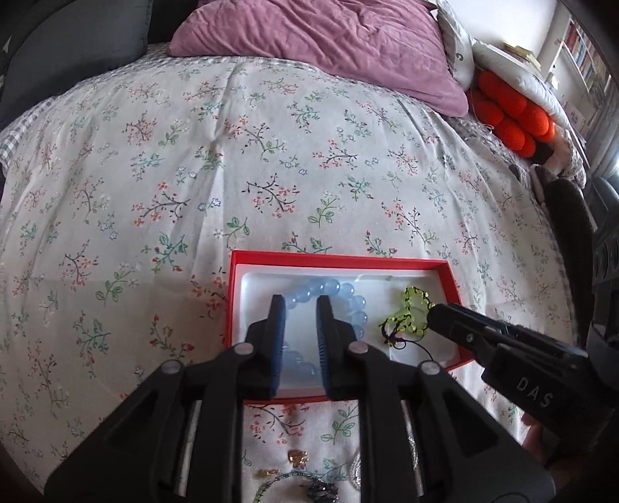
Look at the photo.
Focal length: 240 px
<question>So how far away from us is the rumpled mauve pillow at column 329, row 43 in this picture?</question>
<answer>39 cm</answer>
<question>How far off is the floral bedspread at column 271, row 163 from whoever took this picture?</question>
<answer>26 cm</answer>
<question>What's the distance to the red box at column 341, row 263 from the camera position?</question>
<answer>16 cm</answer>
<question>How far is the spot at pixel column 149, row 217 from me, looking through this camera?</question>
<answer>19 cm</answer>
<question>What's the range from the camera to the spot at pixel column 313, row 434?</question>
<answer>14 cm</answer>
